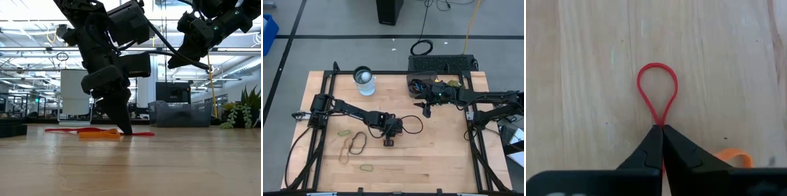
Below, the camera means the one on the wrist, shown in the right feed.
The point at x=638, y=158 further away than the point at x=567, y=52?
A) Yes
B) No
B
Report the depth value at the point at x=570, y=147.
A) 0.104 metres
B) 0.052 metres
A
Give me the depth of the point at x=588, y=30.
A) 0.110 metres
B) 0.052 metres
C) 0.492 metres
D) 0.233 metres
A
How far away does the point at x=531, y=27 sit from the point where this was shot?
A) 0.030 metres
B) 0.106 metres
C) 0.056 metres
B
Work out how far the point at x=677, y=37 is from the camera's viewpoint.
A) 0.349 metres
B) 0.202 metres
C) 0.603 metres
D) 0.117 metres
D
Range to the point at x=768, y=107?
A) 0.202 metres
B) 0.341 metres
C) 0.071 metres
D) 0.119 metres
D
